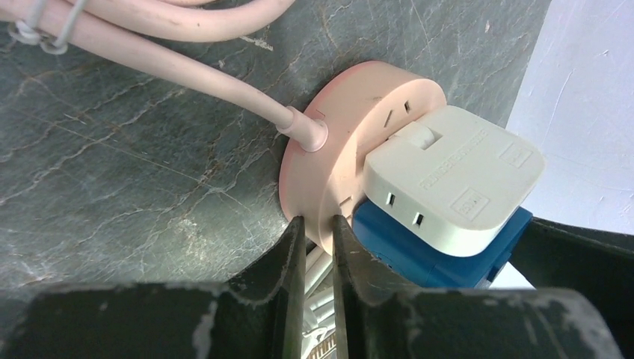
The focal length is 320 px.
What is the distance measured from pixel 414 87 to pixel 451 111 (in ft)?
0.081

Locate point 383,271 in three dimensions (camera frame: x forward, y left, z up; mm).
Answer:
(84, -16, -24)

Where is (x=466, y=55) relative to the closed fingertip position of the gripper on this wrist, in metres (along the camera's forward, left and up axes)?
(0.089, -0.109, 0.111)

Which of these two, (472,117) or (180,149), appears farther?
(472,117)

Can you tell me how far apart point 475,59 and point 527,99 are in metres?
0.211

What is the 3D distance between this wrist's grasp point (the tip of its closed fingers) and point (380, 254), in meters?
0.033

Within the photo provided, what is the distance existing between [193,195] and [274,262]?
50mm

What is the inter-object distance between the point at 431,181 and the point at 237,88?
7.6 centimetres

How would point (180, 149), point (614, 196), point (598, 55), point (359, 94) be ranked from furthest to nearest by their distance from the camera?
point (614, 196), point (598, 55), point (359, 94), point (180, 149)

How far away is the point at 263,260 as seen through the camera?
9.2cm

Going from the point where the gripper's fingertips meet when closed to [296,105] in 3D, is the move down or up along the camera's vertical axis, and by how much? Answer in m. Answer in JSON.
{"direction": "up", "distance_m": 0.051}

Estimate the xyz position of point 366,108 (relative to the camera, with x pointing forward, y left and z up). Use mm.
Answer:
(126, -17, 28)

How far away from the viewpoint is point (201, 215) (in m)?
0.128

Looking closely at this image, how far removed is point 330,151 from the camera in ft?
0.416

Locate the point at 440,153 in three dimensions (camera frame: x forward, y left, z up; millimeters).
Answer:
(131, -48, 11)

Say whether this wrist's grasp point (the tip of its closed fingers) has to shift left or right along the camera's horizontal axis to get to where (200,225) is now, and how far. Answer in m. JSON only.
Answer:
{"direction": "left", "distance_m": 0.047}

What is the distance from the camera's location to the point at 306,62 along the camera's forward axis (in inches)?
5.18

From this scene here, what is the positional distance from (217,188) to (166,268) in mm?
37

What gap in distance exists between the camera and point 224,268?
0.500 ft

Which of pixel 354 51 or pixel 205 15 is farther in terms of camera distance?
pixel 354 51

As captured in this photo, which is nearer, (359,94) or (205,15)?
(205,15)

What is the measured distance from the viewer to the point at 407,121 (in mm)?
147

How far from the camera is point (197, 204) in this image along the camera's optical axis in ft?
0.409

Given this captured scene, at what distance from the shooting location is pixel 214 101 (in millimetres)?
110

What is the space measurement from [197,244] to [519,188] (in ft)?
0.418

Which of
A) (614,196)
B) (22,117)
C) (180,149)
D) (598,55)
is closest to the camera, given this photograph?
(22,117)

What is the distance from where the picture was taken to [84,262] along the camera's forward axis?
103 mm
